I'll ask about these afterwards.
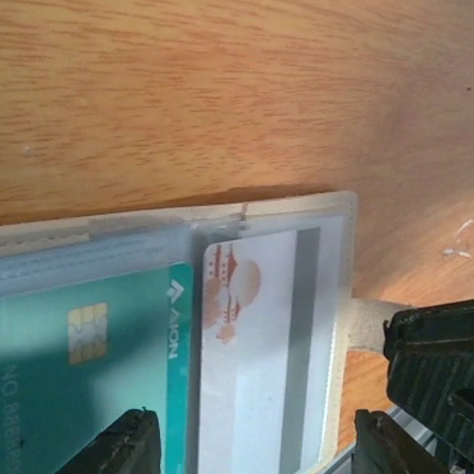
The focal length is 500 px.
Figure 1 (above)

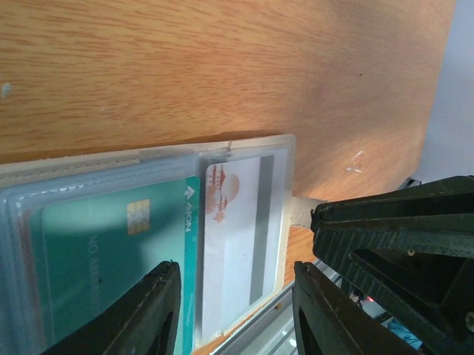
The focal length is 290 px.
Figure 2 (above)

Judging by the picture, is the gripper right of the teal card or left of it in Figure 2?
right

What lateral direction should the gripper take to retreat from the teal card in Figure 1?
right

